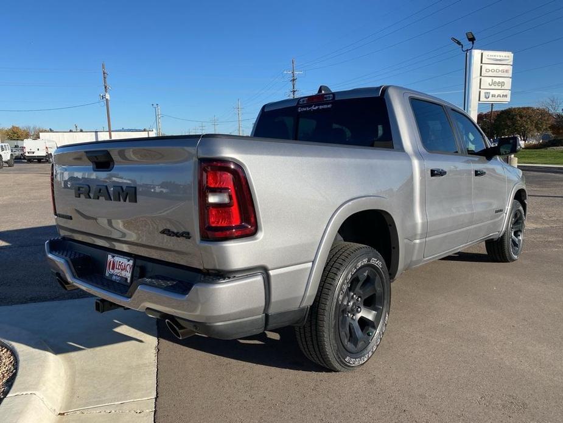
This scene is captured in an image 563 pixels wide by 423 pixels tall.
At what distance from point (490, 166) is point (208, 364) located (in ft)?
11.5

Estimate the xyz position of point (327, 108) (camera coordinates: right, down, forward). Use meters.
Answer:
(0.42, -0.95, 3.93)

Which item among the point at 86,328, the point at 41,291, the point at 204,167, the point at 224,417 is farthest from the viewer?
the point at 41,291

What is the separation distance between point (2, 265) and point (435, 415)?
17.5 ft

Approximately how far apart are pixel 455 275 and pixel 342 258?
2875 millimetres

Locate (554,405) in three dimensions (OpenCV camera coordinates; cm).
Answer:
(161, 114, 253)

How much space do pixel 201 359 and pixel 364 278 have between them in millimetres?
1341

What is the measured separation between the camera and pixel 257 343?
341 centimetres

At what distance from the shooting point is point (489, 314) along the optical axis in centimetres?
388

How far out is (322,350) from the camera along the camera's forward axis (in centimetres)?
266

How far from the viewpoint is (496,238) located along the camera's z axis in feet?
16.4

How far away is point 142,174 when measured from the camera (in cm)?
236

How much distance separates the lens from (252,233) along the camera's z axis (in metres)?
2.14

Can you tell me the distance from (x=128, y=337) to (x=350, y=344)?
1.83m

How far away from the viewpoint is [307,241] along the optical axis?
7.86 feet

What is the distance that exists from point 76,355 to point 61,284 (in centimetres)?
57

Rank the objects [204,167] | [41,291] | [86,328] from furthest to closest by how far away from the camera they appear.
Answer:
[41,291] → [86,328] → [204,167]

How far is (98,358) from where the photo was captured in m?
3.18

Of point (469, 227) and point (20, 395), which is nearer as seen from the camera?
point (20, 395)

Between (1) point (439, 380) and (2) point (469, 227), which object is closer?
(1) point (439, 380)

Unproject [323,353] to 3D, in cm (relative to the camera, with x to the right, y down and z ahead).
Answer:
(26, 88, 268)

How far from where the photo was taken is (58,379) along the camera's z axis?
110 inches

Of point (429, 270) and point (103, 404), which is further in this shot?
point (429, 270)
